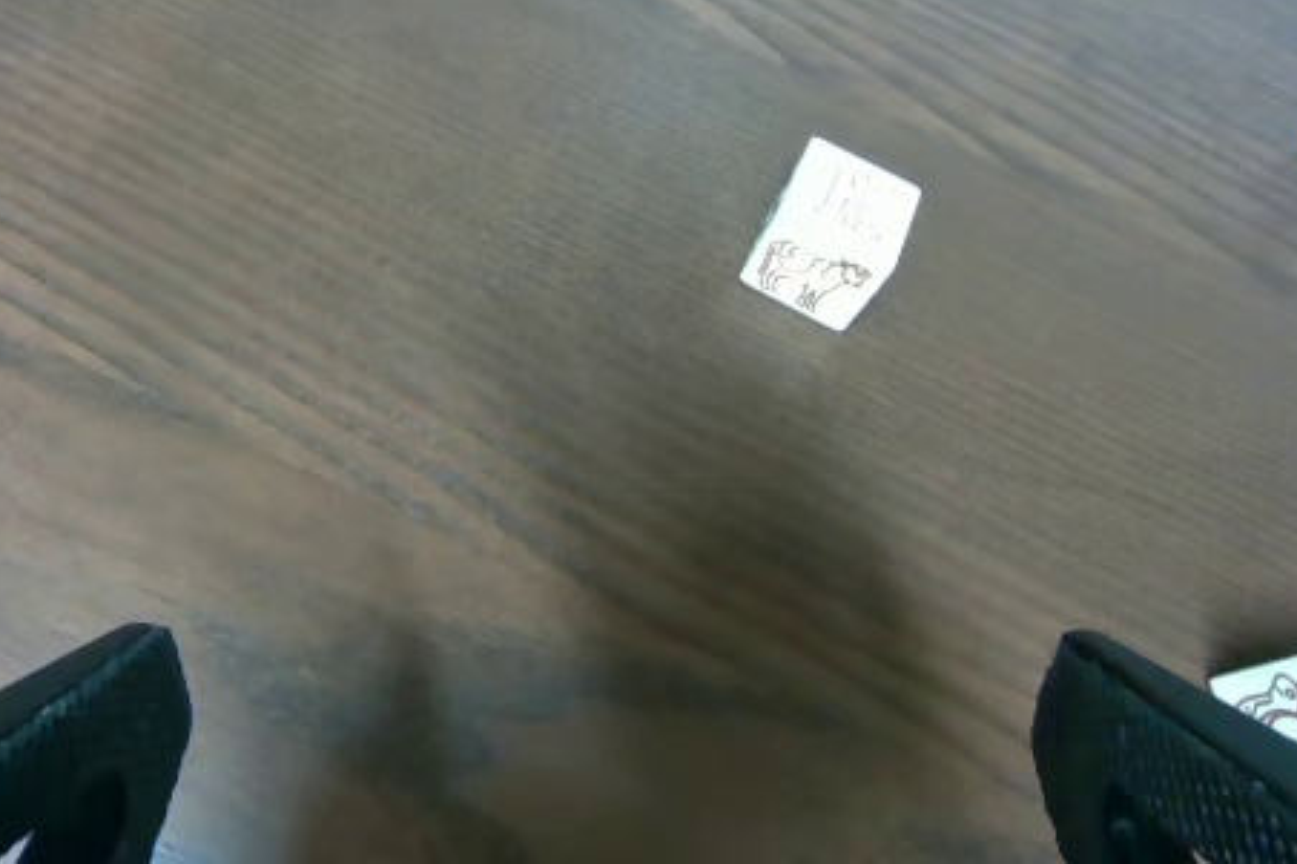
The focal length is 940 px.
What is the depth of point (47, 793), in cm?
7.4
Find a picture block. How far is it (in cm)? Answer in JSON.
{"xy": [833, 236], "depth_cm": 21.7}
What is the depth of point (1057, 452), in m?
0.237
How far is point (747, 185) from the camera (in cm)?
25.9
